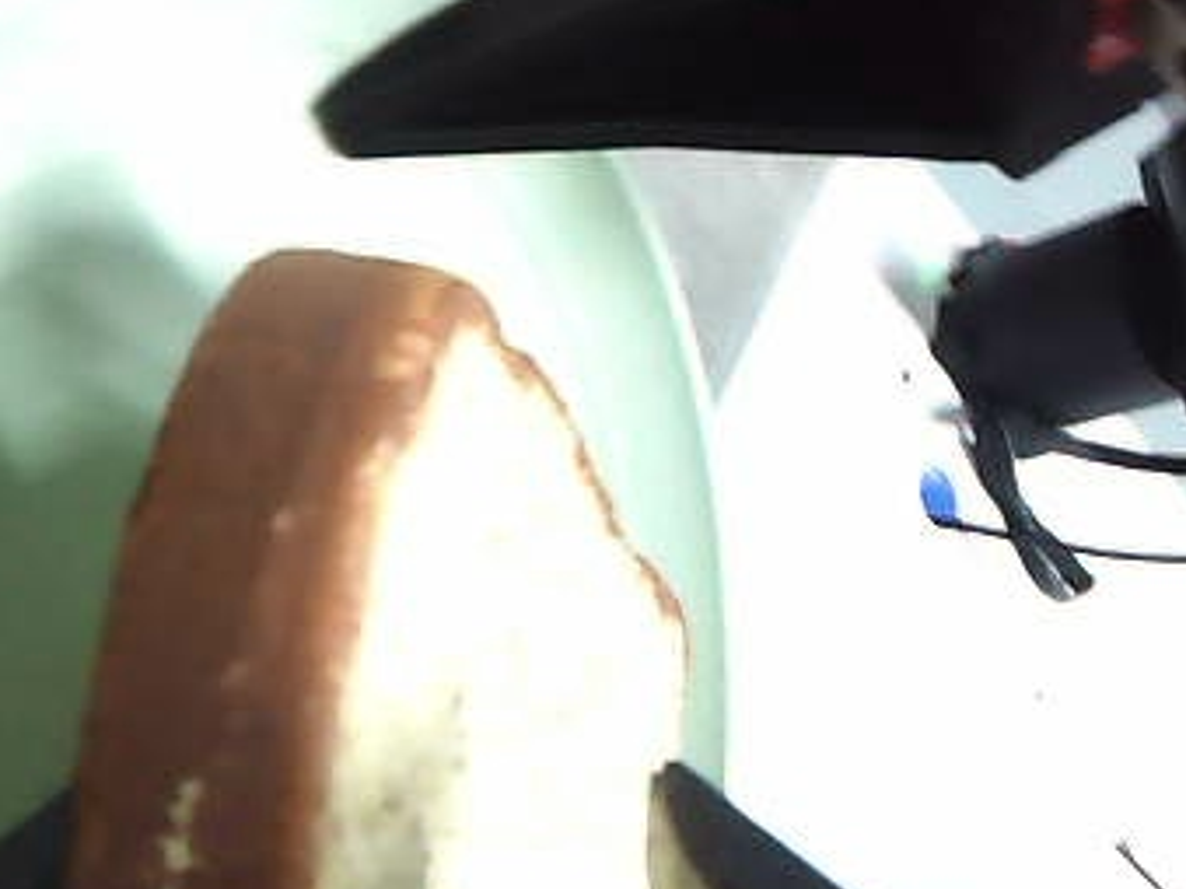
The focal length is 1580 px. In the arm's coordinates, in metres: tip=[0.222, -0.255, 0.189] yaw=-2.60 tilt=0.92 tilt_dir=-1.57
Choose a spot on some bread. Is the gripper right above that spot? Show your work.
Bread: at (362, 817)
Where the gripper would land: (399, 814)
Offset right in the image ~ -0.019 m
Offset up in the image ~ -0.005 m
Image right, in the arm's axes = (cos(yaw), sin(yaw)) = (cos(-2.60), sin(-2.60)) = (-0.857, -0.516)
Image up, in the arm's axes = (-sin(yaw), cos(yaw)) = (0.516, -0.857)
Move = offset right * image right + offset up * image up = -0.019 * (-0.857, -0.516) + (-0.005) * (0.516, -0.857) = (0.014, 0.014) m
Goal = tip + move = (0.222, -0.255) + (0.014, 0.014) = (0.236, -0.241) m
Distance to move = sqrt(0.014**2 + 0.014**2) = 0.01980 m
Lined up (within 0.02 m)? 0.01980 < 0.02, so yes
